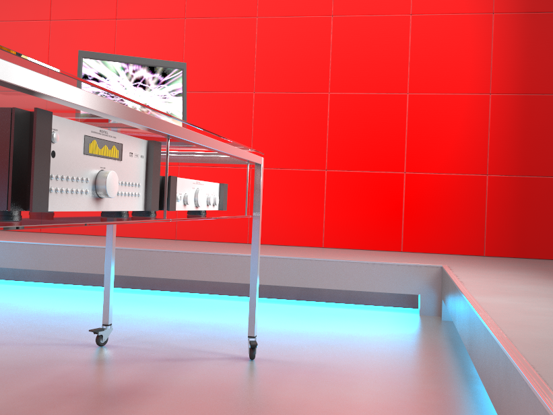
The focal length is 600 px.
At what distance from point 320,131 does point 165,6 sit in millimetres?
1381

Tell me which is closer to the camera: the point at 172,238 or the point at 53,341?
the point at 53,341

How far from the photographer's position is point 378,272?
2984mm

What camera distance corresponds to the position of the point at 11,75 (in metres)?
0.71

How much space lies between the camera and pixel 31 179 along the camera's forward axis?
2.68 feet

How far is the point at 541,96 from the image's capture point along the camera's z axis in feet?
11.7

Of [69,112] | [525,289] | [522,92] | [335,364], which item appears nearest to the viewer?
[69,112]

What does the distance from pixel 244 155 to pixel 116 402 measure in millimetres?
759

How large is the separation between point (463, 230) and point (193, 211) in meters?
2.43

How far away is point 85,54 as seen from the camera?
73.9 inches

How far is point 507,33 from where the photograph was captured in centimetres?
361

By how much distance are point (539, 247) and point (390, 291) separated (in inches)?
47.3

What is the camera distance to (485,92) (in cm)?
364

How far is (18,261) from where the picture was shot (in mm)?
3388

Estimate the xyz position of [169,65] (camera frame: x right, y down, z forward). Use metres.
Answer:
(-0.35, -0.46, 1.96)

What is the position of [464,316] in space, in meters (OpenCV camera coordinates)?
(0.60, 0.35, 1.90)

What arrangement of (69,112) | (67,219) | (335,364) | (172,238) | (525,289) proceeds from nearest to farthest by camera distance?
(67,219), (69,112), (335,364), (525,289), (172,238)

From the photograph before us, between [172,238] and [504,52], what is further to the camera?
[172,238]

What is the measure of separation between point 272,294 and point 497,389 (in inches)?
82.8

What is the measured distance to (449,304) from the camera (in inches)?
96.1

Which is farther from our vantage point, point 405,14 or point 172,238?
point 172,238

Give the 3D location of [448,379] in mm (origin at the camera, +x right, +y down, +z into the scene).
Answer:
(533, 531, 1840)

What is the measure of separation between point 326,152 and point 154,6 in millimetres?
1559
